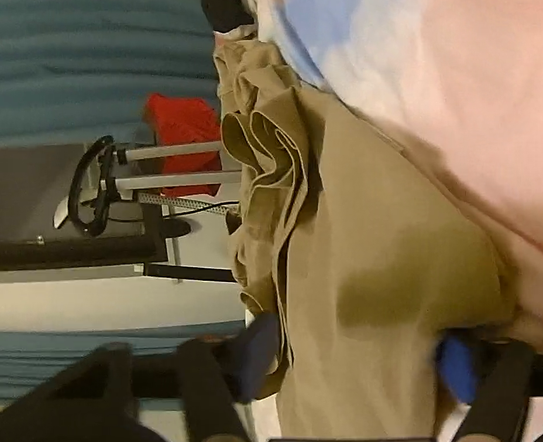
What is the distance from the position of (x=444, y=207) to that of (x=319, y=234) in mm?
124

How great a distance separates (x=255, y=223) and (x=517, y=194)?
228 mm

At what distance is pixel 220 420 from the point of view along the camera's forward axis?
0.066 m

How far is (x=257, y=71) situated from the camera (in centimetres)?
34.6

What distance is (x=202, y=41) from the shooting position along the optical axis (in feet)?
4.655

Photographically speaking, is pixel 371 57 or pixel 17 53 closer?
pixel 371 57

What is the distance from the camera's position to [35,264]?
75.60 inches

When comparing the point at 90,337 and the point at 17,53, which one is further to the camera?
the point at 90,337

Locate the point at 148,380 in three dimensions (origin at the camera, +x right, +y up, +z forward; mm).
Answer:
(-26, -32, 83)

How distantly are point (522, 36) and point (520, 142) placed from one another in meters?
0.032

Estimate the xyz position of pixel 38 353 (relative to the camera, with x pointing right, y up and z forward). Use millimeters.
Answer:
(-1202, -647, 1899)

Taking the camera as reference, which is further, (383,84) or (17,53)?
(17,53)

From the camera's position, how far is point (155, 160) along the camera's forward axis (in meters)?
1.255

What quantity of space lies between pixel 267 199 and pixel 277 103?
0.243ft

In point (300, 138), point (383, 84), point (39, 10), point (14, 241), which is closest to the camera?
point (383, 84)

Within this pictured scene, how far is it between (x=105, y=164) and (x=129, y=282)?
2.971ft

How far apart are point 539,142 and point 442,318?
0.191 ft

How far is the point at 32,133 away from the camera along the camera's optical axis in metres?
1.410

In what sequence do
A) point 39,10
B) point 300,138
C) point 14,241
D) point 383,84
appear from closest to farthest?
point 383,84
point 300,138
point 39,10
point 14,241

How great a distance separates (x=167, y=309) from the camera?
198.3 cm

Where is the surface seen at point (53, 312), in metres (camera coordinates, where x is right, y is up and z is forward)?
(-1.082, -0.432, 1.909)

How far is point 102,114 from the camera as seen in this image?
1.456 m

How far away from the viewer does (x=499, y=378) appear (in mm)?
70
